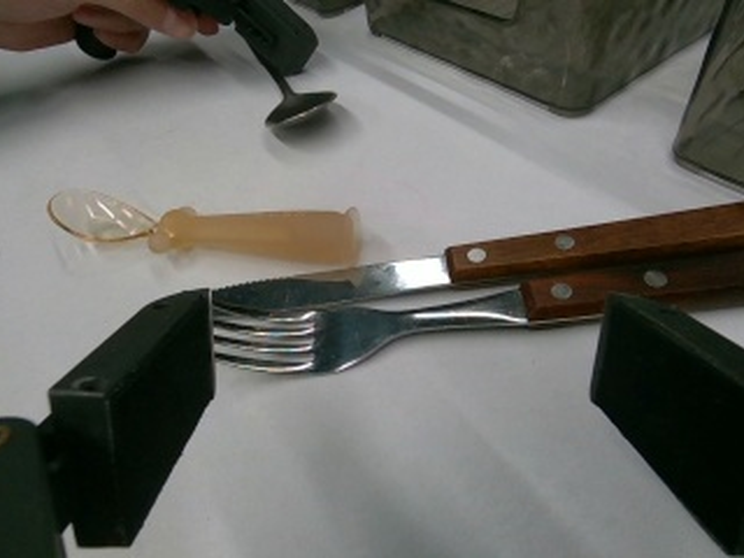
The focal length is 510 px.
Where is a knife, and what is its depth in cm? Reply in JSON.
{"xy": [735, 226], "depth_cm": 14.8}
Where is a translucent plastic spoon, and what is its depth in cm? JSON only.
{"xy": [315, 238], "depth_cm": 17.8}
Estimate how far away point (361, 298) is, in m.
0.166
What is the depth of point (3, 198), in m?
0.247
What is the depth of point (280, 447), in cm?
13.9
